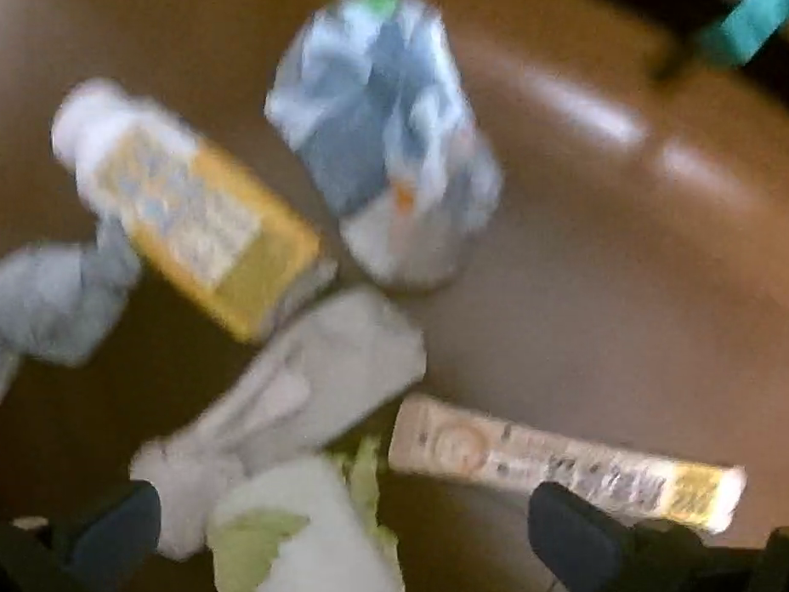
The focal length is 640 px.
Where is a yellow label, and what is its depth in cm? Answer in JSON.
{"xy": [183, 198], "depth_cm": 20.9}
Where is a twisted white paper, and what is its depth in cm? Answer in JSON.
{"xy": [292, 392], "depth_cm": 22.8}
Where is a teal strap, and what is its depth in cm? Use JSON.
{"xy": [778, 2], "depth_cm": 13.5}
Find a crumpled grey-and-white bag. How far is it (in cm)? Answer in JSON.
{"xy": [388, 139], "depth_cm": 21.3}
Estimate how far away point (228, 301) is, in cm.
20.5
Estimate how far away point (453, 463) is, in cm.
23.8
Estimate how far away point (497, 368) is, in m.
0.242
